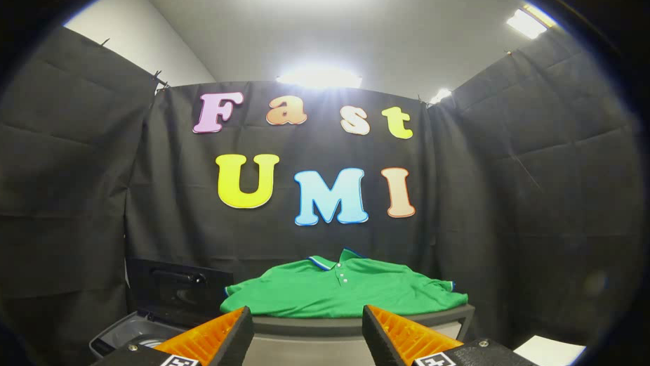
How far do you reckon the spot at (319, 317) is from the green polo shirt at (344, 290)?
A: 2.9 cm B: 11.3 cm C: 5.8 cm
B

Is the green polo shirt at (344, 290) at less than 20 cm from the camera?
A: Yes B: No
B

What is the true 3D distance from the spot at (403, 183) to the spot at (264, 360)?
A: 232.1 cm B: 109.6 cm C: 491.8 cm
B

